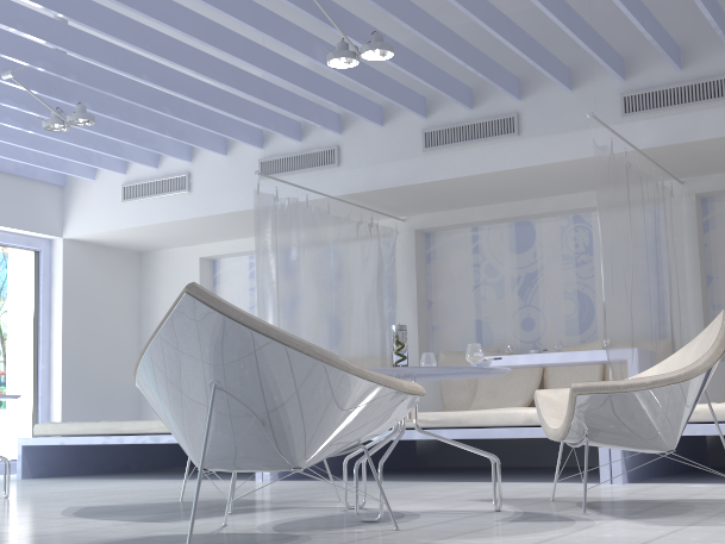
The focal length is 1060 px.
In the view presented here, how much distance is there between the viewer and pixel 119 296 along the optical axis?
9641 millimetres

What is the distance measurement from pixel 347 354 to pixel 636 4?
10.4ft

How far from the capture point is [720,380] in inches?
284

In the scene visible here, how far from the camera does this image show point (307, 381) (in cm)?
303

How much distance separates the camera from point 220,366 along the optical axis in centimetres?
305

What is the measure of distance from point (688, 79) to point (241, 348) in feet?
14.6

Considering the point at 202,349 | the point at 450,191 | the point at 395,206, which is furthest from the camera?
the point at 395,206

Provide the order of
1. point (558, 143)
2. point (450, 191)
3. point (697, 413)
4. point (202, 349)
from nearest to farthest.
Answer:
point (202, 349)
point (697, 413)
point (558, 143)
point (450, 191)

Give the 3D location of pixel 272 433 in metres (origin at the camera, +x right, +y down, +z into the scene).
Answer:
(-0.27, 0.48, 3.10)

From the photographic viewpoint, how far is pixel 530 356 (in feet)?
21.7

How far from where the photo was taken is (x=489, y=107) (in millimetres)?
7192

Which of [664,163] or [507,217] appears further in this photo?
[507,217]

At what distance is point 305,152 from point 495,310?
6.35 feet

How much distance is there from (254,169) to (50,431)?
247 centimetres

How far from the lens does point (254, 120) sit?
7.43m

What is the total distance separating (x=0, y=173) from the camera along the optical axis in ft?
28.1

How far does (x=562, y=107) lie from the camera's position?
693 centimetres

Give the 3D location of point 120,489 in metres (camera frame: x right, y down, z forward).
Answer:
(-1.39, 1.25, 6.01)

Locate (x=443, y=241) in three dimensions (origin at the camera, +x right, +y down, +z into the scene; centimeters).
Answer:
(66, -25, 860)

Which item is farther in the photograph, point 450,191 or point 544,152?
point 450,191

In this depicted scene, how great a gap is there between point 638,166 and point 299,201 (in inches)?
88.5

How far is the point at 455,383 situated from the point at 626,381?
170 inches

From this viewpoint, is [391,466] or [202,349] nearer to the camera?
[202,349]
